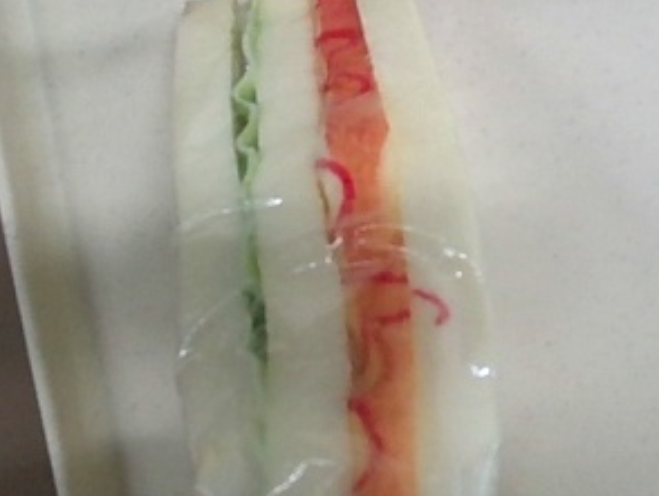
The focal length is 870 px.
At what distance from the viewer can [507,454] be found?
21.1cm

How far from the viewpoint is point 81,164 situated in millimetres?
204

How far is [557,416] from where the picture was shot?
0.208 metres

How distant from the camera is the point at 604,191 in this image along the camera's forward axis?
0.652 ft

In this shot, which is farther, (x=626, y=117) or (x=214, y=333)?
(x=626, y=117)

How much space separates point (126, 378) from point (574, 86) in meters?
0.125

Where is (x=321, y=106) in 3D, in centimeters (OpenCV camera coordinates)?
(-0.1, -2.6, 16.1)

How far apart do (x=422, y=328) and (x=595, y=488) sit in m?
0.099

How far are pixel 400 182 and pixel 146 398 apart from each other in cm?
9.5

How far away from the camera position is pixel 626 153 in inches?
7.75

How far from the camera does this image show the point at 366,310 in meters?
0.140

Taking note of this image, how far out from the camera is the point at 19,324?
21.5 cm

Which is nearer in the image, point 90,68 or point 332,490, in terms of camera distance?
point 332,490

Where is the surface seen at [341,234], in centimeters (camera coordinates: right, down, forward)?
(0.2, -0.2, 14.7)

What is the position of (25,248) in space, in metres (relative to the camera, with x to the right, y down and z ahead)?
(-0.069, 0.000, 0.208)

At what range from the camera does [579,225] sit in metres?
0.200

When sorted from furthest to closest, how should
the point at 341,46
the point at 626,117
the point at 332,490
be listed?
1. the point at 626,117
2. the point at 341,46
3. the point at 332,490

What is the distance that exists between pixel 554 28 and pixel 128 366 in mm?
127

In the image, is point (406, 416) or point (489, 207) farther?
point (489, 207)

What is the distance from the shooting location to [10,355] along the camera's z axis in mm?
216

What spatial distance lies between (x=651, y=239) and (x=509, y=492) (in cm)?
7.1

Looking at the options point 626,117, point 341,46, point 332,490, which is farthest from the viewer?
point 626,117

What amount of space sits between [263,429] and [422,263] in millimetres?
36
